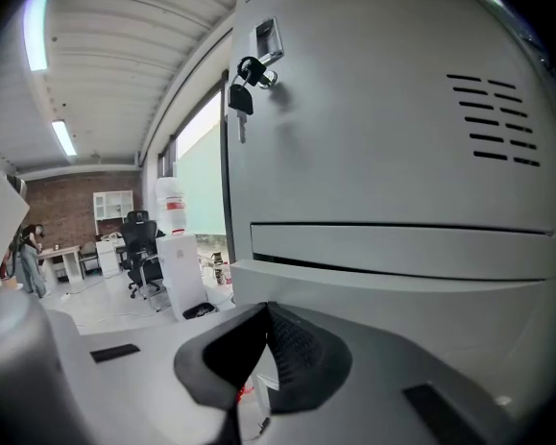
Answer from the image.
1. I want the one farther from the camera, the spot at pixel (318, 265) or the spot at pixel (365, 210). Answer in a sentence.
Of the spot at pixel (318, 265) and the spot at pixel (365, 210), the one with the larger depth is the spot at pixel (318, 265).
2. I want the one farther from the camera, the spot at pixel (171, 255) or the spot at pixel (214, 241). Answer in a sentence.
Of the spot at pixel (171, 255) and the spot at pixel (214, 241), the one with the larger depth is the spot at pixel (214, 241).
3. I want the one farther from the camera, the spot at pixel (229, 235) or the spot at pixel (275, 214). Answer in a sentence.
Of the spot at pixel (229, 235) and the spot at pixel (275, 214), the one with the larger depth is the spot at pixel (229, 235).
4. How far does the camera sit from the spot at pixel (308, 132)? A rough figure will do. Answer in a sentence.
From the look of it, the spot at pixel (308, 132) is 10 centimetres from the camera.
5. For the log: distance between the spot at pixel (229, 235) and the spot at pixel (308, 132)? A rough figure will do. Answer in a sentence.
A string stretched from the spot at pixel (229, 235) to the spot at pixel (308, 132) would measure 125 centimetres.
